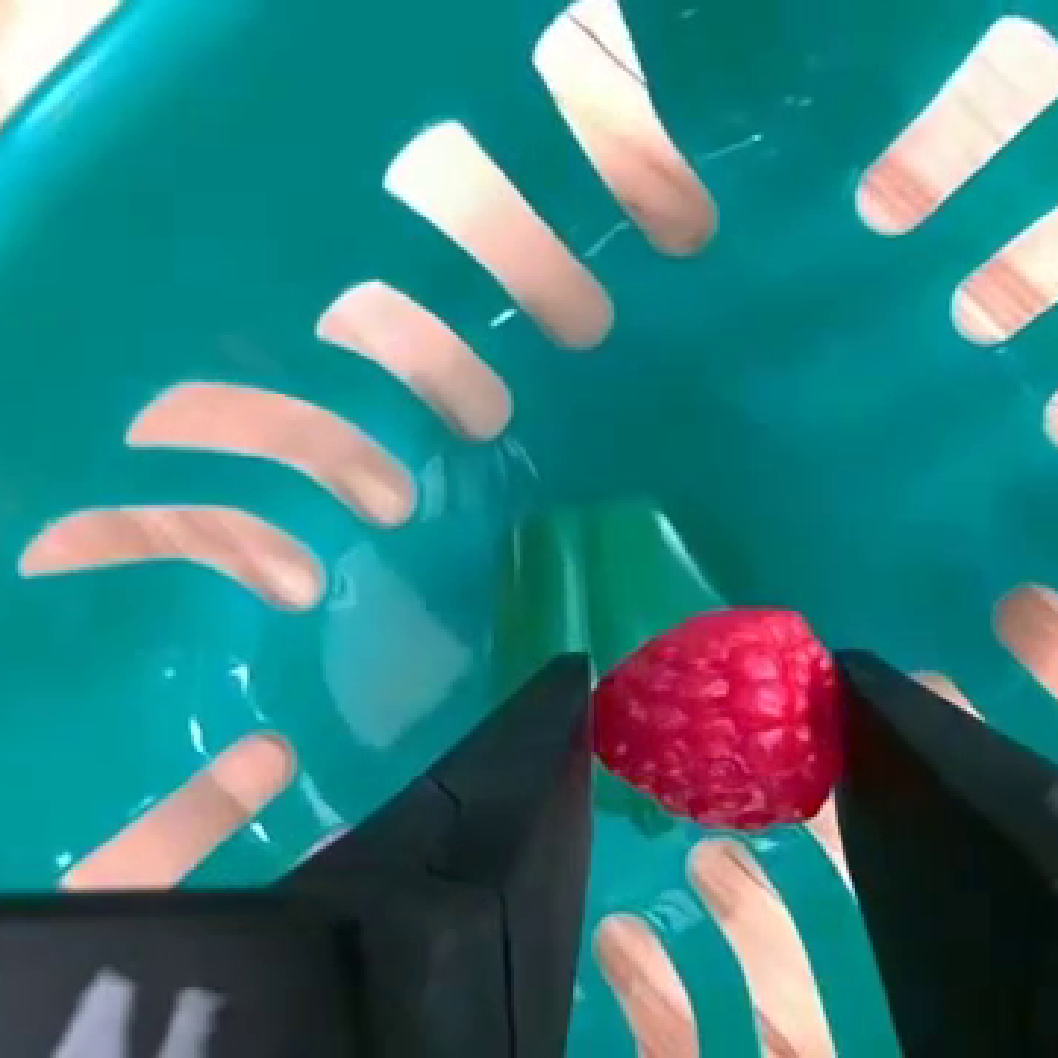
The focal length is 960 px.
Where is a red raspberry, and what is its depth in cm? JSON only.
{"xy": [715, 706], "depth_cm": 9.7}
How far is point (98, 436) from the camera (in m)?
0.13
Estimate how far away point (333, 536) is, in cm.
19.0
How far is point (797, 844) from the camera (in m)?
0.19
